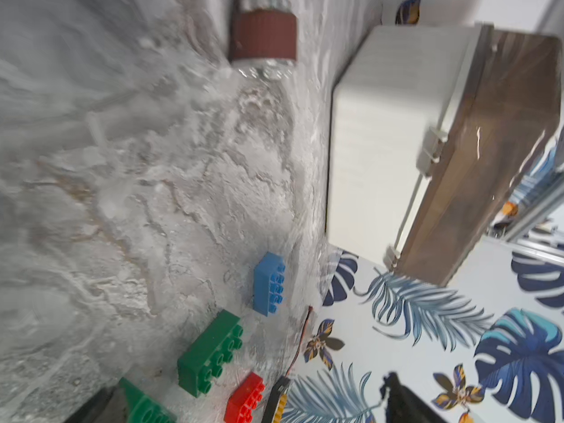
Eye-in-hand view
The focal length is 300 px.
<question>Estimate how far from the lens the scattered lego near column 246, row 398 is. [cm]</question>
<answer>I'd estimate 38.4 centimeters.</answer>
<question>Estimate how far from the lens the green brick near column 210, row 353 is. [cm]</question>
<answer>I'd estimate 24.7 centimeters.</answer>
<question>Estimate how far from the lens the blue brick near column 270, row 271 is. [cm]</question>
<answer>I'd estimate 32.1 centimeters.</answer>
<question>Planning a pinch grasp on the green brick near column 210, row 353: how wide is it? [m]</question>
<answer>I'd estimate 0.031 meters.</answer>
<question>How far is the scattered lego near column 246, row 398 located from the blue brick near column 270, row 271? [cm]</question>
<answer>Around 17.4 centimeters, point to point.</answer>
